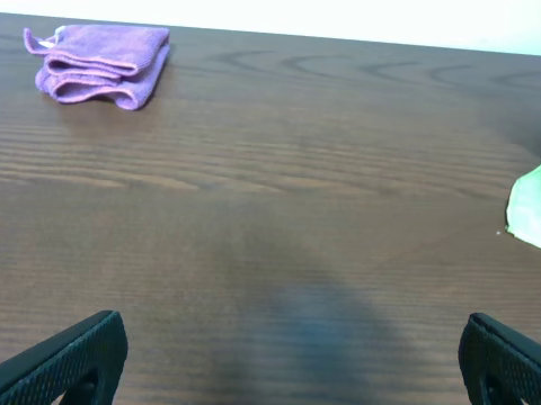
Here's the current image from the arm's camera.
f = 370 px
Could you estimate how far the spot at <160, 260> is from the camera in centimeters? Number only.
26.7
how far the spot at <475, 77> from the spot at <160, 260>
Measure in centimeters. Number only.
50.3
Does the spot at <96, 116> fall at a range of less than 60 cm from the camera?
Yep
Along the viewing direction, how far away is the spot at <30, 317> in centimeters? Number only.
23.3
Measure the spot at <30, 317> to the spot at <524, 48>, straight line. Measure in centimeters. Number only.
77.1
